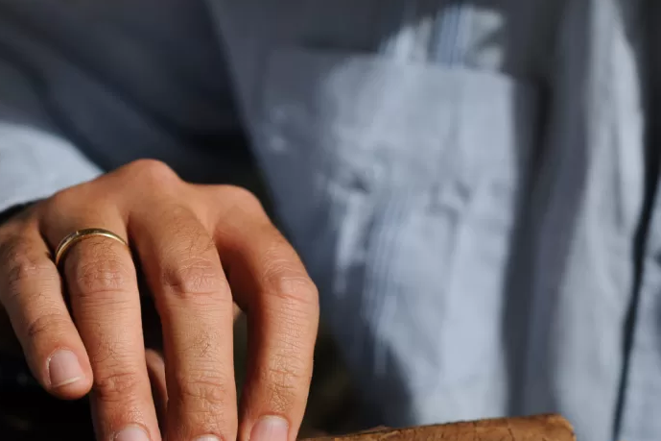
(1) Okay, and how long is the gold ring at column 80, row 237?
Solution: 19 mm
